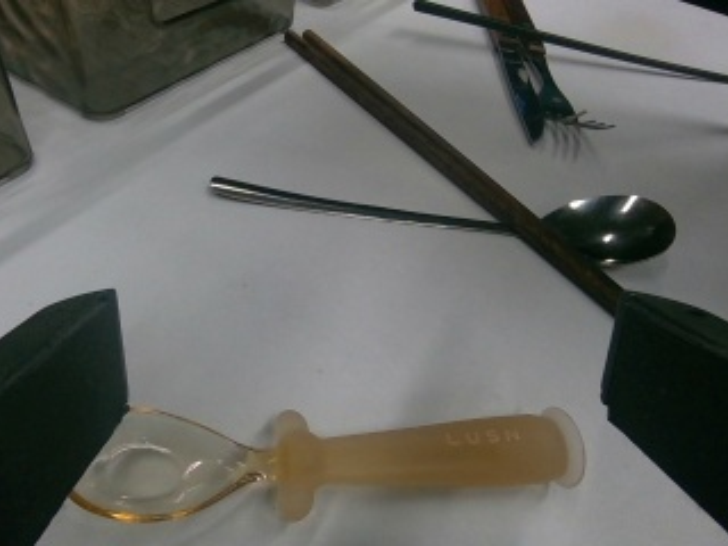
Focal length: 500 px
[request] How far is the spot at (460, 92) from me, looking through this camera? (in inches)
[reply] 11.3 inches.
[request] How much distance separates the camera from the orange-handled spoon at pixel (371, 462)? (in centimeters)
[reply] 12.4 centimeters.
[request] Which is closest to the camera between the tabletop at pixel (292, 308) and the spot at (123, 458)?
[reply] The spot at (123, 458).
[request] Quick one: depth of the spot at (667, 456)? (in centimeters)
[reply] 7.8 centimeters.
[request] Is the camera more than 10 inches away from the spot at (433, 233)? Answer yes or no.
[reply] No.
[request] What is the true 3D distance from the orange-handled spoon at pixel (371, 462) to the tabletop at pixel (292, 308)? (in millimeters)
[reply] 59 millimeters.
